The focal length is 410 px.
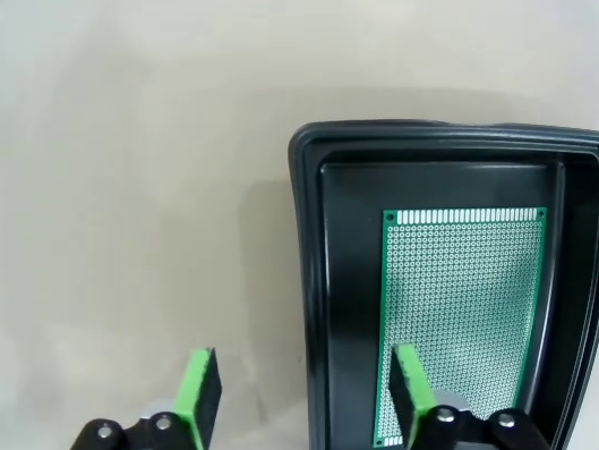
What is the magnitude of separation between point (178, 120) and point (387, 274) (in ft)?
0.34

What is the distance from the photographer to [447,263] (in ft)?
0.55

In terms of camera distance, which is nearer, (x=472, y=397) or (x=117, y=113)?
(x=117, y=113)

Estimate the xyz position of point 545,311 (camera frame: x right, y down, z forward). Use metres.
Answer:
(0.121, 0.042, 0.172)

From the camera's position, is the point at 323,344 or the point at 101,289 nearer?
the point at 323,344

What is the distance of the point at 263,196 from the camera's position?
157 mm

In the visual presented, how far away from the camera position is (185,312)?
164 millimetres

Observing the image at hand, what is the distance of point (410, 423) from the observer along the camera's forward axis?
0.11 metres

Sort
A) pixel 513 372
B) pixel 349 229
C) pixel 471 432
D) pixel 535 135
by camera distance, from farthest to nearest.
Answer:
pixel 513 372, pixel 349 229, pixel 535 135, pixel 471 432

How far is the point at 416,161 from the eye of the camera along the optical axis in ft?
0.51

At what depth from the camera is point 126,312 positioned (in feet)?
0.53

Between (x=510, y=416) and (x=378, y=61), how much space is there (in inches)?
5.23

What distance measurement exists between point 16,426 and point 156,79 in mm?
201

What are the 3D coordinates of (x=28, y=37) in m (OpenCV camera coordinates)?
(-0.118, -0.082, 0.137)

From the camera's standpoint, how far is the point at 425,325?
17.1 cm

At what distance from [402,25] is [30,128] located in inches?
6.33

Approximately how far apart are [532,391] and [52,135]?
0.26 meters

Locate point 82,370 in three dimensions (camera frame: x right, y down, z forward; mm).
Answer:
(-104, 68, 166)

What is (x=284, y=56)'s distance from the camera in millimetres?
147

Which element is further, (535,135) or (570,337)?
(570,337)

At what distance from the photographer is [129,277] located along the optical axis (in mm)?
160

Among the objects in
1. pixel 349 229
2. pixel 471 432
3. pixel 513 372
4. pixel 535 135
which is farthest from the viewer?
pixel 513 372

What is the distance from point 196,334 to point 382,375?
8.4 centimetres
